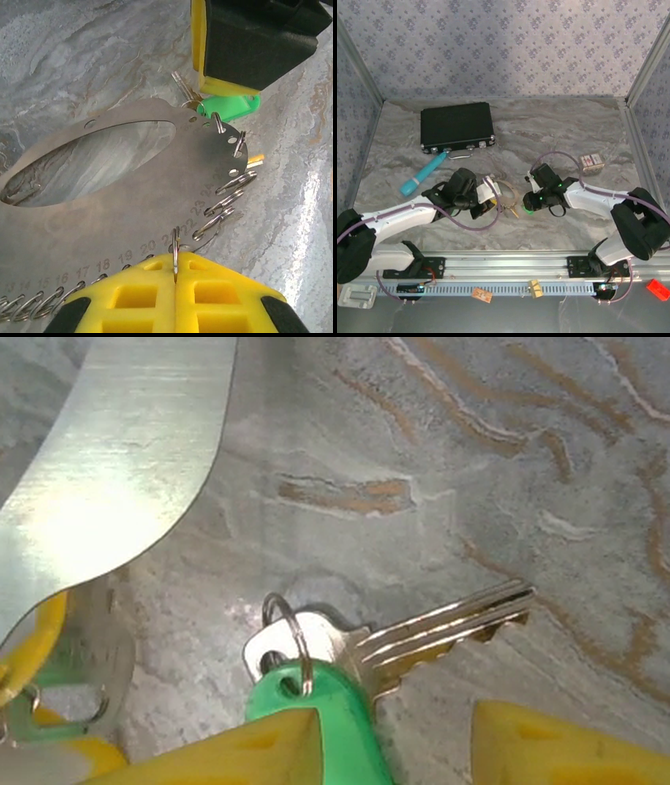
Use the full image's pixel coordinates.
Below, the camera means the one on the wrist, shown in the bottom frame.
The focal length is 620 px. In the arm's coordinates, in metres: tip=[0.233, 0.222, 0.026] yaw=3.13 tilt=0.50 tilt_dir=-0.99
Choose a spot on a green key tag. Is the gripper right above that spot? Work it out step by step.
Green key tag: pixel (332, 770)
Going straight down, the gripper lands at: (417, 706)
Gap right in the picture ≈ -0.014 m
Gap up in the picture ≈ -0.011 m
Picture right, in the arm's axes = (cos(yaw), sin(yaw)) = (cos(3.13), sin(3.13)) = (-1.000, 0.012)
Picture up, in the arm's axes = (-sin(yaw), cos(yaw)) = (-0.012, -1.000)
Move = gap right × picture right + gap up × picture up = -0.014 × (-1.000, 0.012) + (-0.011) × (-0.012, -1.000) = (0.014, 0.011) m
Target = tip + move = (0.233, 0.222) + (0.014, 0.011) = (0.247, 0.233) m
Distance to move = √(0.014² + 0.011²) = 0.018 m
Lined up (within 0.02 m)? 0.018 < 0.02, so yes
